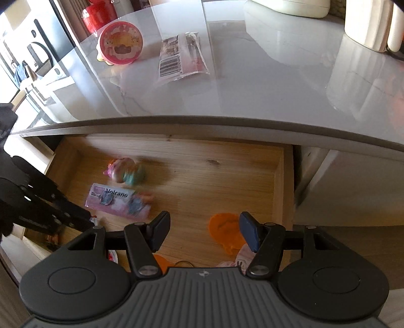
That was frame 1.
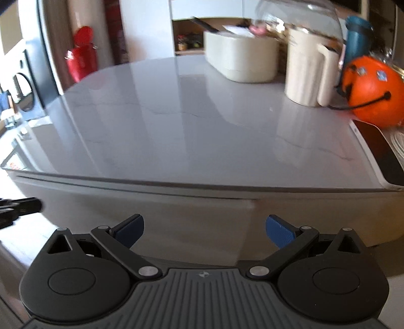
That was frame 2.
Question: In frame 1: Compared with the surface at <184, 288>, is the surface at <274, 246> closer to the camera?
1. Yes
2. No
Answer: 2.

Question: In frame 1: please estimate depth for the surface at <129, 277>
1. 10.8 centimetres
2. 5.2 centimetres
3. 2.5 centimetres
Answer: 2.

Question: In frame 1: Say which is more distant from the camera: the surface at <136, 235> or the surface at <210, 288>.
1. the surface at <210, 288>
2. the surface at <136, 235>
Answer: 2.

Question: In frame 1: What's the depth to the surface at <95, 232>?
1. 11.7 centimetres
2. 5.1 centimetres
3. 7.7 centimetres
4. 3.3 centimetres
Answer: 3.

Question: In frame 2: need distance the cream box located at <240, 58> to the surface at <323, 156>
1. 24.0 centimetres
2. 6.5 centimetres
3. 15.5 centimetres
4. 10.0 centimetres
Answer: 1.

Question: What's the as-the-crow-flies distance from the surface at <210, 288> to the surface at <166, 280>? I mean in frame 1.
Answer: 1.4 centimetres.

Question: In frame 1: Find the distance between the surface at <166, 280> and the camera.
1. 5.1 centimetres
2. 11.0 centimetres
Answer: 1.

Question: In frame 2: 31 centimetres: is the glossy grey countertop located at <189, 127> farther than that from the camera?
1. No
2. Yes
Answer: 1.

